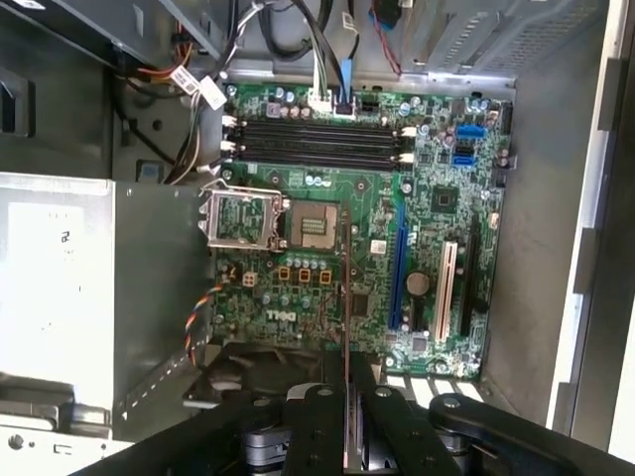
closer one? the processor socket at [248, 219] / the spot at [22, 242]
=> The spot at [22, 242].
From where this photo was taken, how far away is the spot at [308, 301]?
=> 34.7cm.
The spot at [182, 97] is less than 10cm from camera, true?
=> No.
